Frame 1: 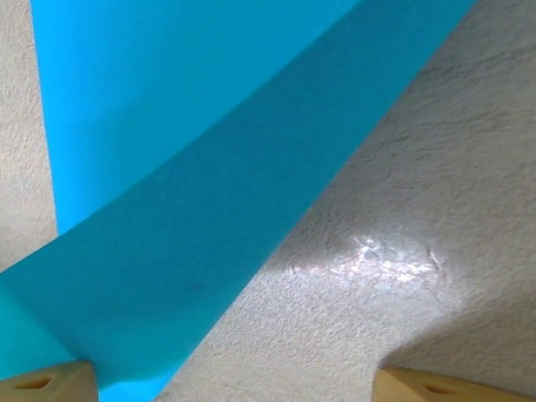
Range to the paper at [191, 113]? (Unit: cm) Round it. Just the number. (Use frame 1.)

8

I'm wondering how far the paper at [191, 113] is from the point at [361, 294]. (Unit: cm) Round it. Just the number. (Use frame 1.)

4

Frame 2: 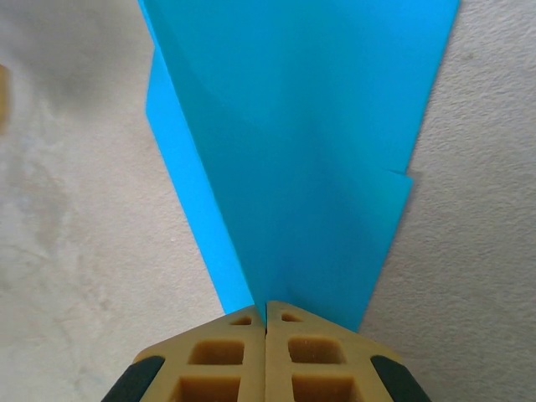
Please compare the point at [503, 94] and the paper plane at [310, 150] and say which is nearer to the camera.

point at [503, 94]

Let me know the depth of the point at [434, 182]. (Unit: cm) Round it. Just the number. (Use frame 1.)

7

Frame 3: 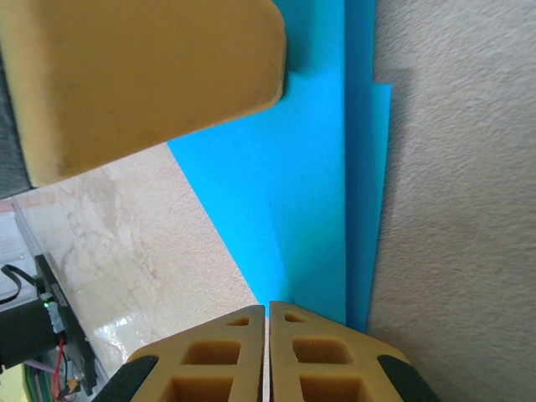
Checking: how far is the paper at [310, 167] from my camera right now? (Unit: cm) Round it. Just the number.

7

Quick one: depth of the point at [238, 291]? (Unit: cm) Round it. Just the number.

12

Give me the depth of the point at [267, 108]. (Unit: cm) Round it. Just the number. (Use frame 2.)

9

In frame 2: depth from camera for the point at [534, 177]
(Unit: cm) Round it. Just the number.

7

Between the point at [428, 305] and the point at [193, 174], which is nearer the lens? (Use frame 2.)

point at [428, 305]

